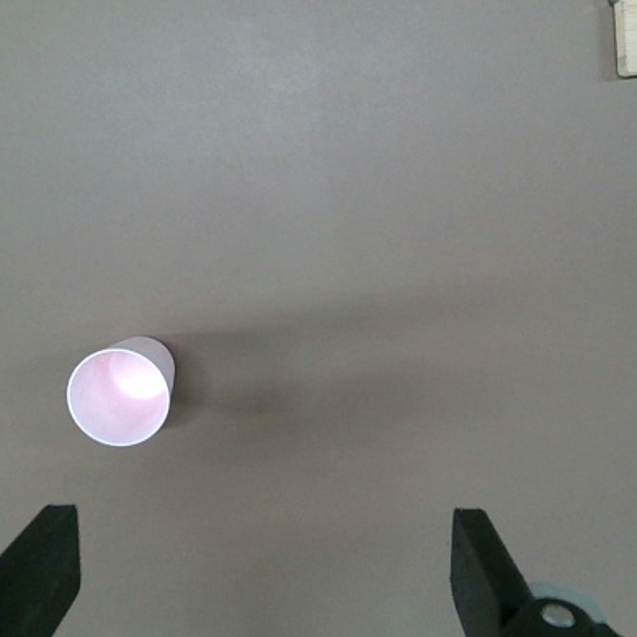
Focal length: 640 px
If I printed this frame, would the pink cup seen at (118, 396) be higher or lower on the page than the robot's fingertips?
Higher.

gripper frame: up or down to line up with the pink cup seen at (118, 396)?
Down.

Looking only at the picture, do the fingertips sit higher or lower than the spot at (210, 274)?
Lower.

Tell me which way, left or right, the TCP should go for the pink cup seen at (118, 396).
Left.

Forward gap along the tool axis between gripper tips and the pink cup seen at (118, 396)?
367 millimeters.

